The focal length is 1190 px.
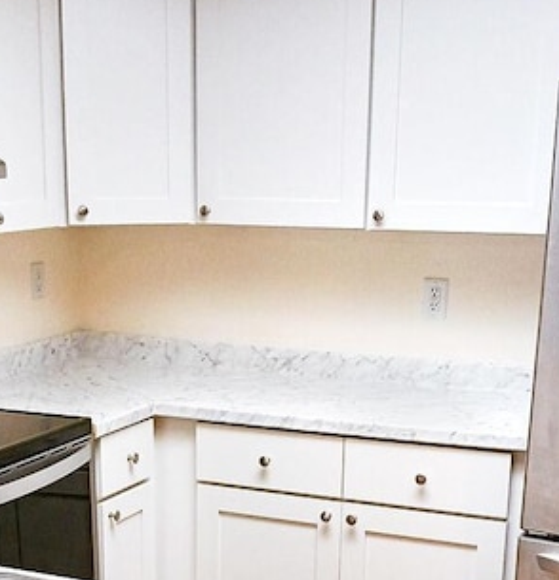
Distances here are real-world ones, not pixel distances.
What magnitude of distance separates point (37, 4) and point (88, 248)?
3.40ft

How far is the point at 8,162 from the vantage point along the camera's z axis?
324 cm

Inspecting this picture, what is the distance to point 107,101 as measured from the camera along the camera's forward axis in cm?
348

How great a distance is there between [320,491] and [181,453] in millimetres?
443

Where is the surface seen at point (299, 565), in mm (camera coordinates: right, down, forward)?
(58, 778, 3326)

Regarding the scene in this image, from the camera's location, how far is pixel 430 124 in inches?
131

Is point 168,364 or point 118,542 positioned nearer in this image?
point 118,542

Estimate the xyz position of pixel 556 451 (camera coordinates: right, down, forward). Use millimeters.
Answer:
(649, 382, 2840)

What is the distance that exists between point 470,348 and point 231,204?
2.79ft

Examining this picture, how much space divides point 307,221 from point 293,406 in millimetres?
536

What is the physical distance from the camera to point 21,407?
3.34m

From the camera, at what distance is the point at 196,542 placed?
344 cm

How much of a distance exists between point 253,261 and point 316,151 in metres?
0.60

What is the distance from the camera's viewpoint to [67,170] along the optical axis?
3.46 meters

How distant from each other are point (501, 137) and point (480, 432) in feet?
2.58

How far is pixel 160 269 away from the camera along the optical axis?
13.3ft

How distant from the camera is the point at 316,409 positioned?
132 inches

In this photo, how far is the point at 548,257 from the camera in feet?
9.14

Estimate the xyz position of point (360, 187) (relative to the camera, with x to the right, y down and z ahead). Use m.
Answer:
(0.22, -0.28, 3.43)

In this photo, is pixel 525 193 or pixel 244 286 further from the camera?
pixel 244 286

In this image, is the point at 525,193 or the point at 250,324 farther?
the point at 250,324
